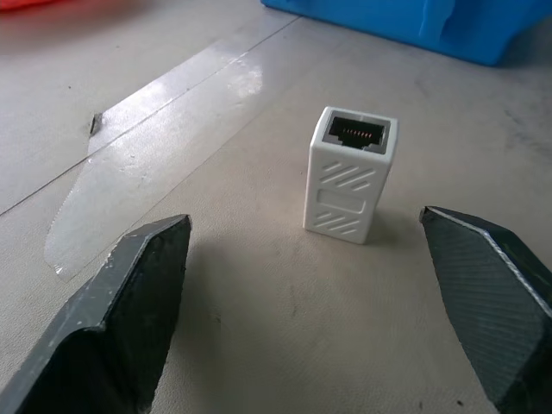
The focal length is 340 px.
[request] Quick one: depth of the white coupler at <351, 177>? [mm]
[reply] 87 mm.
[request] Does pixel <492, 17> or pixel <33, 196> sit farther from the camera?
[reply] Pixel <492, 17>.
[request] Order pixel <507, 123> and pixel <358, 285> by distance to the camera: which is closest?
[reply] Pixel <358, 285>.
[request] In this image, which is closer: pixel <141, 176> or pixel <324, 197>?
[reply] Pixel <324, 197>.
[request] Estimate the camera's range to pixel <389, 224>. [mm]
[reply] 110 mm.
